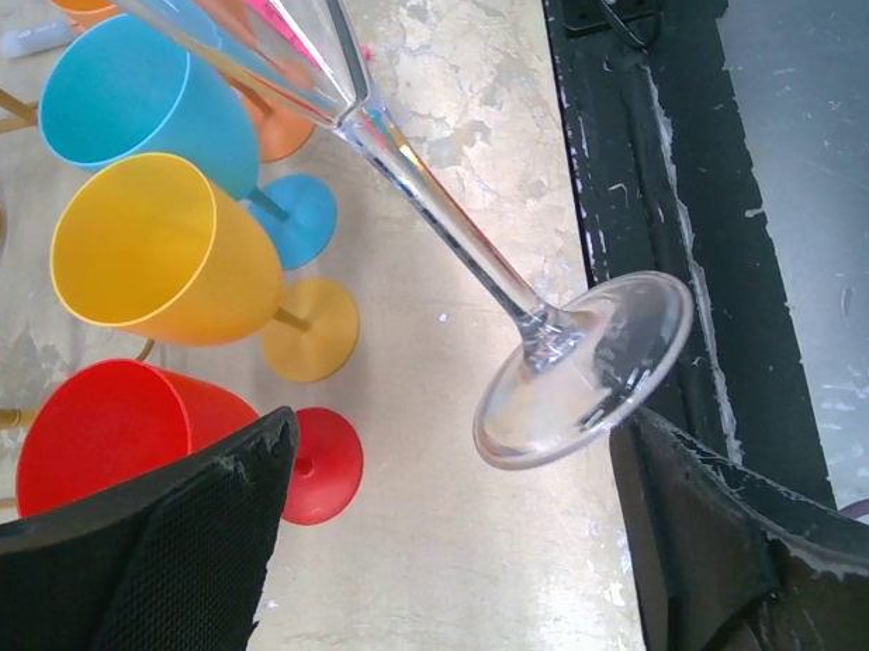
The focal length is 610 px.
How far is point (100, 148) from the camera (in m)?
0.313
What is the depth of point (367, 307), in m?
0.416
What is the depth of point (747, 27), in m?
0.405
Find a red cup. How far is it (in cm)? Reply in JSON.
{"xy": [131, 415], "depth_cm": 28.1}
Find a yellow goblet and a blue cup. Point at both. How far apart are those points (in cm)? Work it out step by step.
Yellow goblet: at (163, 256), depth: about 32.1 cm
Blue cup: at (135, 99), depth: about 33.1 cm
Offset in the image plane: about 9.1 cm
Depth offset = 33.1 - 32.1 = 1.0 cm
Total distance = sqrt(offset in the image plane^2 + depth offset^2) = sqrt(9.1^2 + 1.0^2) = 9.2 cm
